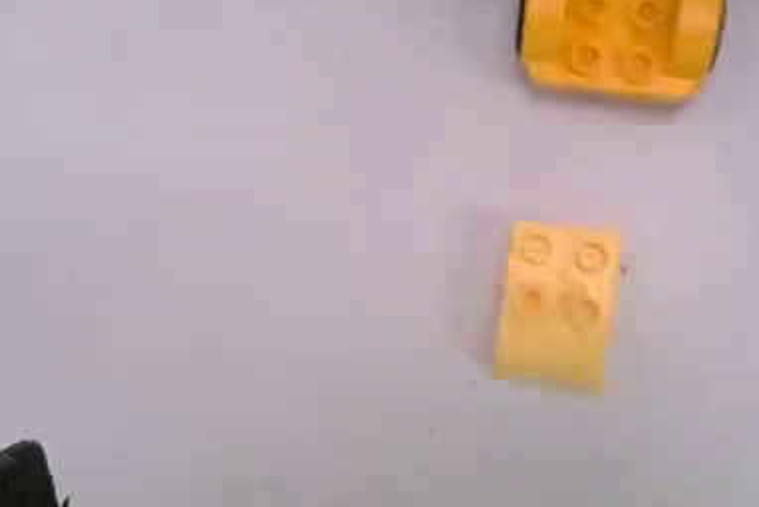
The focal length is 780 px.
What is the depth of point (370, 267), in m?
0.253
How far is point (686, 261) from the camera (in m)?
0.240
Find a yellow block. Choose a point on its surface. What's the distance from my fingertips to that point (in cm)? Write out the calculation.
Where the fingertips would meet: at (434, 478), depth ≈ 9.5 cm
Yellow block: at (561, 269), depth ≈ 22.6 cm
Forward = object depth − fingertip depth = 22.6 − 9.5 = 13.1 cm
Right of the fingertips ≈ 3.7 cm
Down from the fingertips ≈ -1.3 cm
Straight-line distance = √(forward² + right² + down²) = √(13.1² + 3.7² + (-1.3)²) = 13.7 cm
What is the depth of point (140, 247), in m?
0.264
